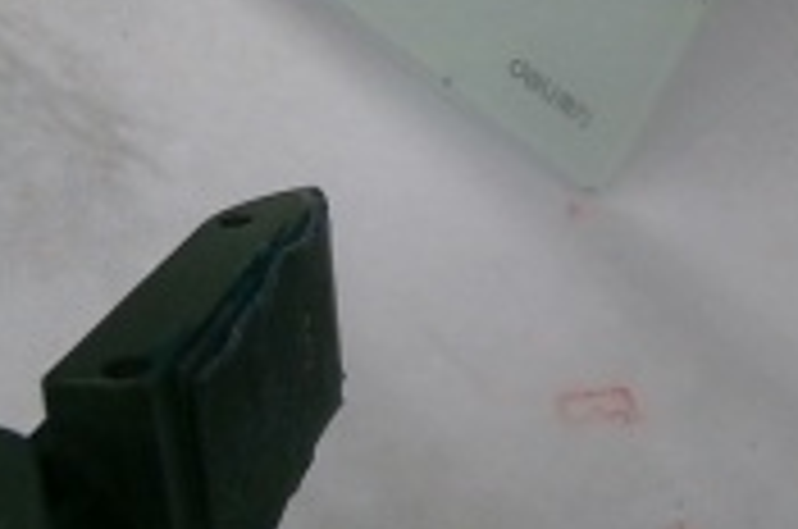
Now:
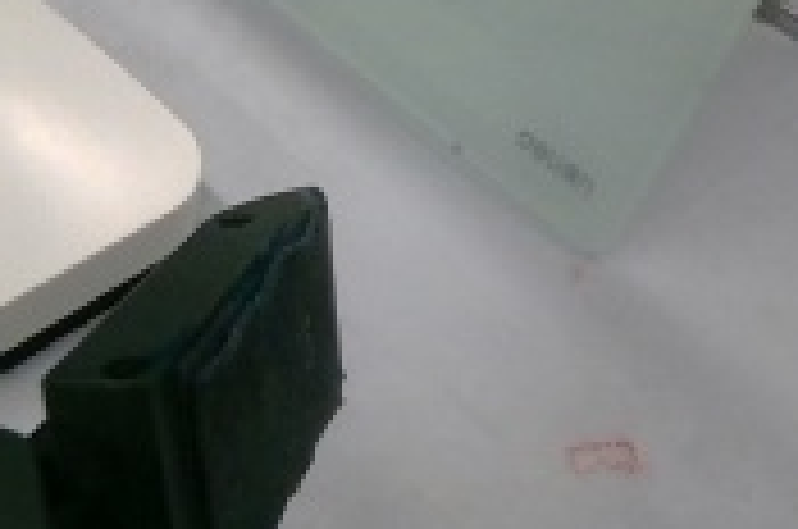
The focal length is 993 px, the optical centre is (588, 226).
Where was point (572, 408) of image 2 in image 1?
[565, 353]
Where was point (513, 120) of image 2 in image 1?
[504, 49]
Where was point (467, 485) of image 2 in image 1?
[449, 437]
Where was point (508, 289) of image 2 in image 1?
[499, 229]
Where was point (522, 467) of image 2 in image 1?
[509, 417]
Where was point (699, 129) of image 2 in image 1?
[712, 56]
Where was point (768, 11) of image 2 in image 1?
out of view
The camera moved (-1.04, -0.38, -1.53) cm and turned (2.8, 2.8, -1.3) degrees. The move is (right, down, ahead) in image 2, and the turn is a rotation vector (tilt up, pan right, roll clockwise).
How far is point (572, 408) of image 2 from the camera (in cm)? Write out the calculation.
Match in image 1: (565, 353)
Lens distortion: small
With the camera's turn undone = (565, 353) rotated by (-2.8, -2.8, 1.3) degrees = (513, 402)
Shift in x = 513 - 572 = -59 px
Pixels from centre = 513 - 588 = -75 px
Depth = (focal length × move right - pixels from centre × move ahead) / shift = (993 × (-1.04) - (-75) × (-1.53)) / (-59) = (-1032.72 - 114.75) / (-59) = -1147.47 / (-59) = 19.4 cm
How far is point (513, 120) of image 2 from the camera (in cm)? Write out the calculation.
Match in image 1: (504, 49)
Lens distortion: small
With the camera's turn undone = (504, 49) rotated by (-2.8, -2.8, 1.3) degrees = (459, 95)
Shift in x = 459 - 513 = -54 px
Pixels from centre = 459 - 588 = -129 px
Depth = (focal length × move right - pixels from centre × move ahead) / shift = (993 × (-1.04) - (-129) × (-1.53)) / (-54) = (-1032.72 - 197.37) / (-54) = -1230.09 / (-54) = 22.8 cm
